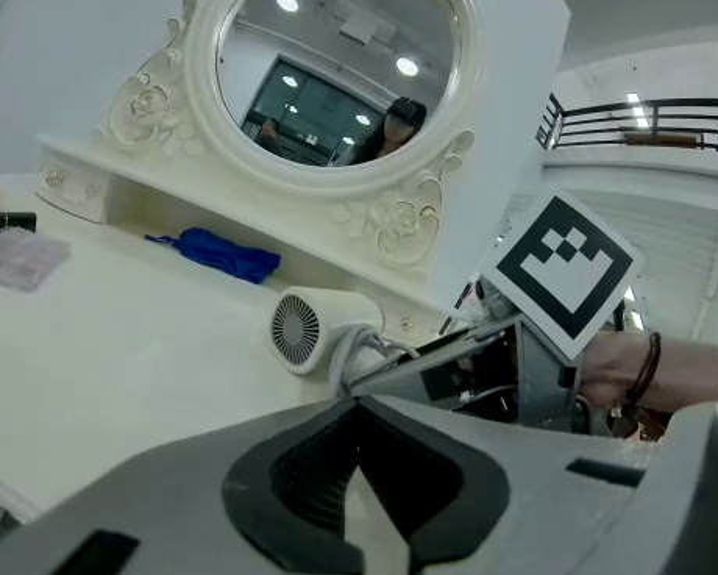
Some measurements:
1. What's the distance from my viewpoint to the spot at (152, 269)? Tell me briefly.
The distance between the lens and the spot at (152, 269) is 21.6 cm.
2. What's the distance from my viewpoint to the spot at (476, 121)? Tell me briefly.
The distance between the lens and the spot at (476, 121) is 40.5 cm.
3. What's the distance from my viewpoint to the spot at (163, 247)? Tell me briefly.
The distance between the lens and the spot at (163, 247) is 27.0 cm.
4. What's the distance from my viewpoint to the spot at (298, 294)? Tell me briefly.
The distance between the lens and the spot at (298, 294) is 18.7 cm.
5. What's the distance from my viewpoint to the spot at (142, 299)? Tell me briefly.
The distance between the lens and the spot at (142, 299) is 17.0 cm.
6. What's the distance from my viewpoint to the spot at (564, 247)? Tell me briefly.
The distance between the lens and the spot at (564, 247) is 9.3 cm.
